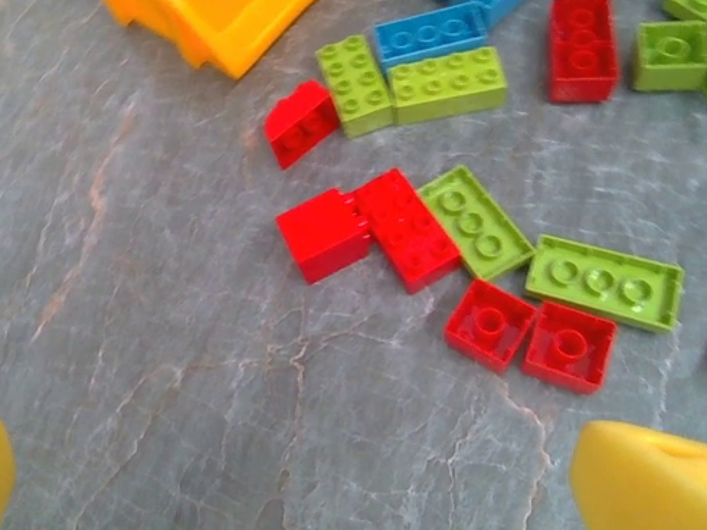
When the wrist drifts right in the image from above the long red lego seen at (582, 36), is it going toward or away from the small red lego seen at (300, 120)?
away from
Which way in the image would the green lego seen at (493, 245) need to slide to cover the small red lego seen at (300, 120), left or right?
left
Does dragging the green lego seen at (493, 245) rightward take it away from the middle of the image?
yes
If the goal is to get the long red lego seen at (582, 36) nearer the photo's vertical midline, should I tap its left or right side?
right
